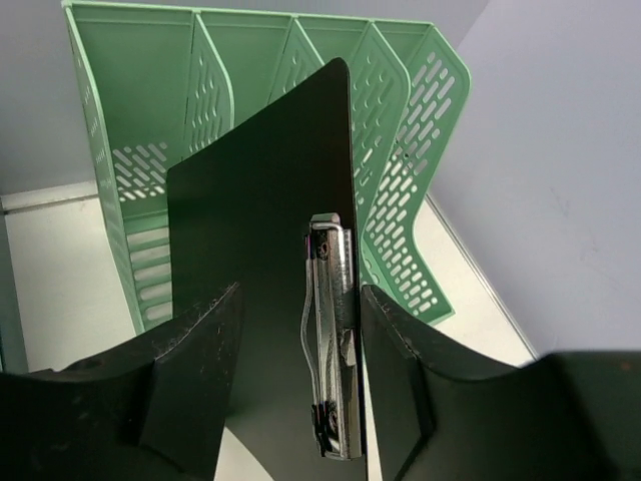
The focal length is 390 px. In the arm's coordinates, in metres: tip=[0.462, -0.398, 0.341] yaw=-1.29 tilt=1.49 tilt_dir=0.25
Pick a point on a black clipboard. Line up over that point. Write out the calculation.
Black clipboard: pixel (251, 241)
Going straight down, the gripper lands at: (302, 291)
Offset right in the image: about -0.013 m
Offset up in the image: about 0.053 m
Image right, in the arm's axes = (cos(yaw), sin(yaw)) = (cos(-1.29), sin(-1.29)) = (0.277, -0.961)
Image up, in the arm's axes = (-sin(yaw), cos(yaw)) = (0.961, 0.277)
Move = offset right * image right + offset up * image up = -0.013 * (0.277, -0.961) + 0.053 * (0.961, 0.277) = (0.047, 0.027) m
Target = tip + move = (0.462, -0.398) + (0.047, 0.027) = (0.509, -0.371) m
Length of the move = sqrt(0.047^2 + 0.027^2) = 0.054 m
Already lined up (within 0.02 m)? 0.054 >= 0.02, so no
